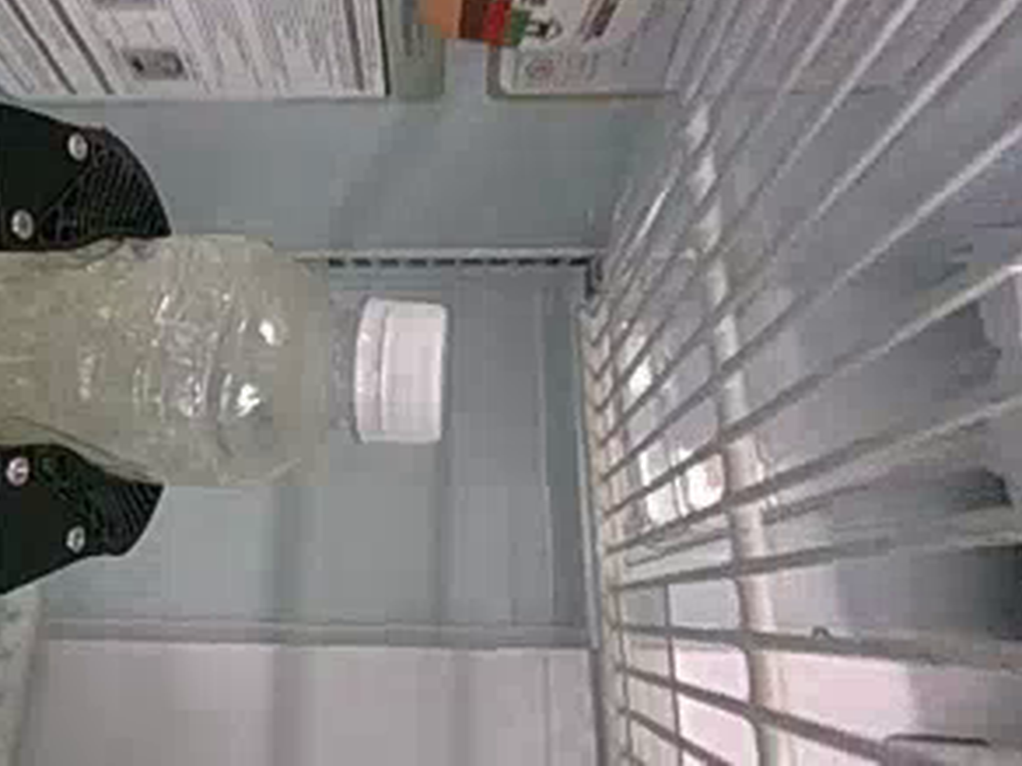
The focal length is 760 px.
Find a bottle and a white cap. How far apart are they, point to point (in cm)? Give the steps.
Bottle: pixel (166, 355), depth ≈ 14.3 cm
White cap: pixel (400, 327), depth ≈ 15.6 cm
Difference across the image ≈ 4.4 cm
Depth difference = 15.6 − 14.3 = 1.3 cm
Total distance = √(difference across the image² + depth difference²) = √(4.4² + 1.3²) = 4.6 cm
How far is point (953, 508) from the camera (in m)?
0.366
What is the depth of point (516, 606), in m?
0.374
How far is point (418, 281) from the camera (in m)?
0.417
